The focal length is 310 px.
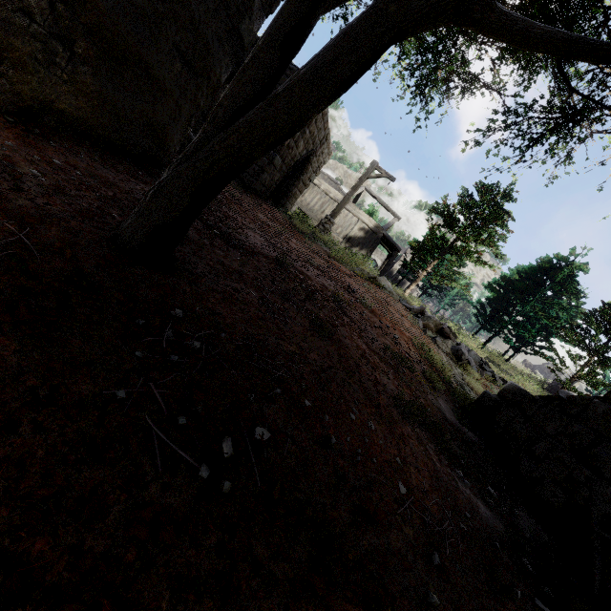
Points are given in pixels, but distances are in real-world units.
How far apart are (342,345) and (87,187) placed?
4.06 m

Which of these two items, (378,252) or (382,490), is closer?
(382,490)

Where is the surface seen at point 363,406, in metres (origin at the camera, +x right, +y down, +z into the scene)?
(0.65, 1.14, 3.45)

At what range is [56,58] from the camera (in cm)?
432

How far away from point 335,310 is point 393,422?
244 centimetres

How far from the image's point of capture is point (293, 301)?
15.6 feet

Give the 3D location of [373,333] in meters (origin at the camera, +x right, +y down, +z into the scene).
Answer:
(1.41, 0.58, 6.30)

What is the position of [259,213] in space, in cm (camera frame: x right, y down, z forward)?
(-154, -306, 1014)

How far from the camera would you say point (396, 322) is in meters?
8.43

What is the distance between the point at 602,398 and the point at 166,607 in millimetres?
6344

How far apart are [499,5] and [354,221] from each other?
25.9 m

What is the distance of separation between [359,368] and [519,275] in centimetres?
2841

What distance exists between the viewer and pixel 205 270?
3.96 m

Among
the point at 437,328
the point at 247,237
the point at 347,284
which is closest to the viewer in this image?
the point at 247,237

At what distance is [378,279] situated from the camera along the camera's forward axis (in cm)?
1257

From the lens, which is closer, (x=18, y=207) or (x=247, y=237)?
(x=18, y=207)

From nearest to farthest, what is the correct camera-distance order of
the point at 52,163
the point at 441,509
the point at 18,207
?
the point at 18,207 → the point at 441,509 → the point at 52,163

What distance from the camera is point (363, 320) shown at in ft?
21.3

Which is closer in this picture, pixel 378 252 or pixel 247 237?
pixel 247 237

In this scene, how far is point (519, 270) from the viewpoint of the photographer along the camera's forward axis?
26344 mm

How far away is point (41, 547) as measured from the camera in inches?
46.4

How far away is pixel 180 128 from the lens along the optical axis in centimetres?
701

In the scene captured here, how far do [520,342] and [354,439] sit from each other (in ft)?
143
